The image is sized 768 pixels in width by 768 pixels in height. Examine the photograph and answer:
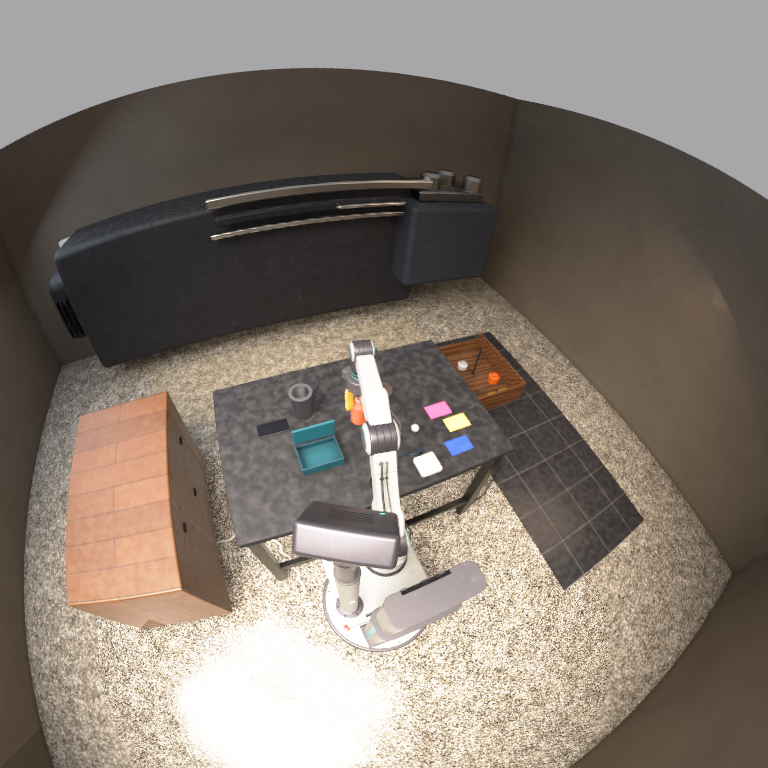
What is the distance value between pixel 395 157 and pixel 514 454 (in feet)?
9.461

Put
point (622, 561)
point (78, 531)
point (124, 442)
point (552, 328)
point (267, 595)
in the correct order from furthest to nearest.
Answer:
point (552, 328)
point (622, 561)
point (267, 595)
point (124, 442)
point (78, 531)

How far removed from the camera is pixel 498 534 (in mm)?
2043

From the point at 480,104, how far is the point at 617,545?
13.691 feet

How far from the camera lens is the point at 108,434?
149.1cm

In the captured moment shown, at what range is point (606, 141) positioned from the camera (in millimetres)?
2081

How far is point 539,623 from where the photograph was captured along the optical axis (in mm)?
1615

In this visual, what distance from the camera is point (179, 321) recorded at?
2.500 metres

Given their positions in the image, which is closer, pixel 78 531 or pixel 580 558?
pixel 78 531

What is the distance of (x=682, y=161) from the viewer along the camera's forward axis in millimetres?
1543

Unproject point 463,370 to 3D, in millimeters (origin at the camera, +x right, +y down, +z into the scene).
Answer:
(707, -120, 3042)

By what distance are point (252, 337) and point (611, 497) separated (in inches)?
136.91

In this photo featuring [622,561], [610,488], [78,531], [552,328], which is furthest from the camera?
[552,328]

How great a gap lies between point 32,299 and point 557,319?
544.5 cm

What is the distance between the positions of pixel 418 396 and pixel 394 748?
1949 millimetres

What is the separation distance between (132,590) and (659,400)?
12.485 feet

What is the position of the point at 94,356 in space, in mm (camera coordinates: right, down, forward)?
(-3119, -296, 2835)

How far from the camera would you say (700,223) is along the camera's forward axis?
1624mm

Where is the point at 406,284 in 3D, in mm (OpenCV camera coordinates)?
(196, -866, 2941)

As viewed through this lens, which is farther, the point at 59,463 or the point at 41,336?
the point at 41,336

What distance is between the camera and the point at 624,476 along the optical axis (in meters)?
2.379

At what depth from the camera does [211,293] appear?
247.5cm

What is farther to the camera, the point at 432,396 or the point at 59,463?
the point at 59,463
